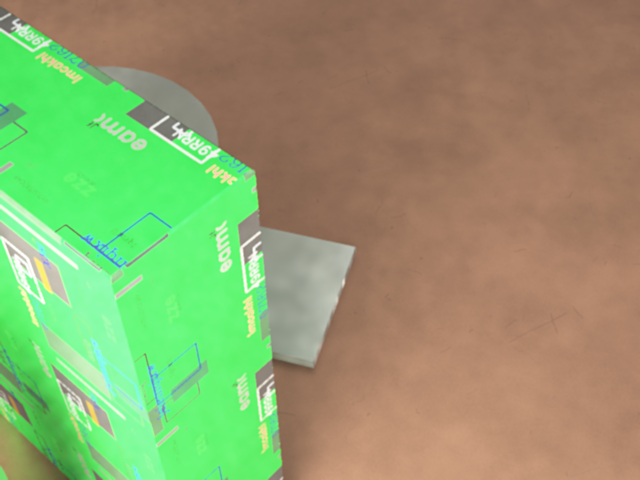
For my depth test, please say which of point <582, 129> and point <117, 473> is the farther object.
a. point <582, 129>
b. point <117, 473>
a. point <582, 129>
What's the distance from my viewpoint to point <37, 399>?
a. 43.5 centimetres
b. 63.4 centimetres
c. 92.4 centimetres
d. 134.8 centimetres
a. 43.5 centimetres
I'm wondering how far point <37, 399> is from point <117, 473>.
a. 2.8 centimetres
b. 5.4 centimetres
b. 5.4 centimetres
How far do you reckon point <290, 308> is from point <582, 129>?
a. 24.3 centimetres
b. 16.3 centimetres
a. 24.3 centimetres
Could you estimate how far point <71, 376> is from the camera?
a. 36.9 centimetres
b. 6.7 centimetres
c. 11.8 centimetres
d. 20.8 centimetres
a. 36.9 centimetres
